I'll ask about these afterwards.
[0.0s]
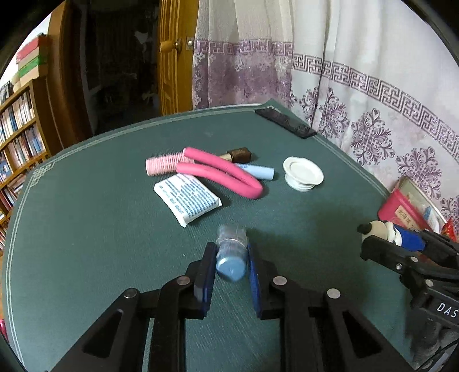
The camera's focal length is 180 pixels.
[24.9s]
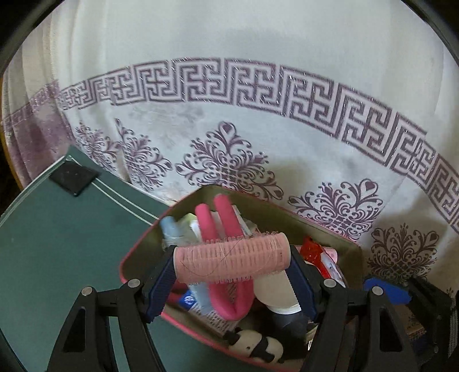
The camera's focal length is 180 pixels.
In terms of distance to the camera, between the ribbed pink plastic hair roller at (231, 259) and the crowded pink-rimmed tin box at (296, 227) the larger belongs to the crowded pink-rimmed tin box.
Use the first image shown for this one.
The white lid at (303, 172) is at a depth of 25 cm.
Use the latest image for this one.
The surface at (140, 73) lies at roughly 14 cm from the camera.
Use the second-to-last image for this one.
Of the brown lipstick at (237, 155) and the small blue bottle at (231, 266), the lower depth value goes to the small blue bottle.
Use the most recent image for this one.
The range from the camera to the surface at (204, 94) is 15 cm.
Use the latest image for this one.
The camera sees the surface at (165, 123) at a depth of 18 cm.
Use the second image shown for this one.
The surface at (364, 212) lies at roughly 16 cm from the camera.
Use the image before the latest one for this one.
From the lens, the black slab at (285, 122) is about 42 cm away.
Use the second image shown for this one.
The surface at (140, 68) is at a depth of 13 cm.
